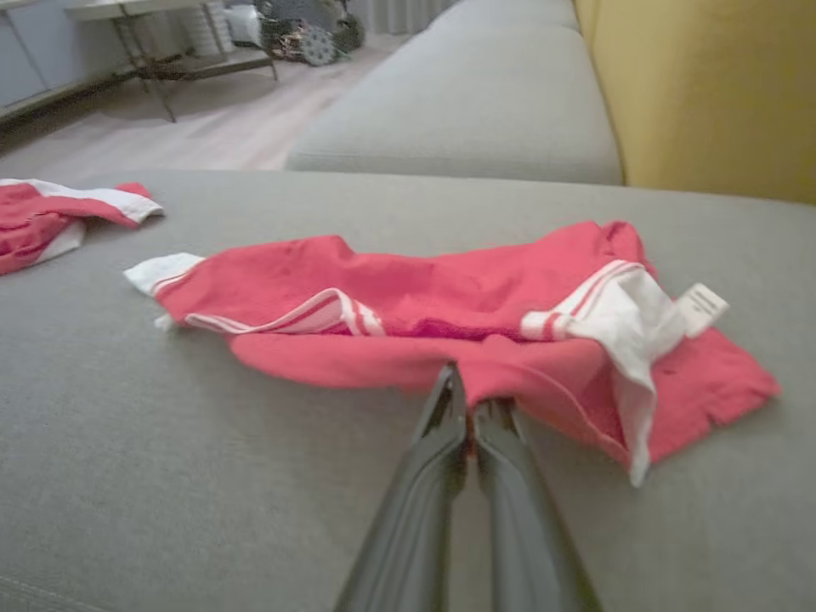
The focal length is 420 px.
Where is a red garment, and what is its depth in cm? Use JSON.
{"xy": [337, 317], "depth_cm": 23.9}
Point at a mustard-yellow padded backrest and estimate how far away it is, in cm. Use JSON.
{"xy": [771, 92], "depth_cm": 47.3}
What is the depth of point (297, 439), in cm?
25.1
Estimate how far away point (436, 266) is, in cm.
28.7
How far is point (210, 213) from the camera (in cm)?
43.3
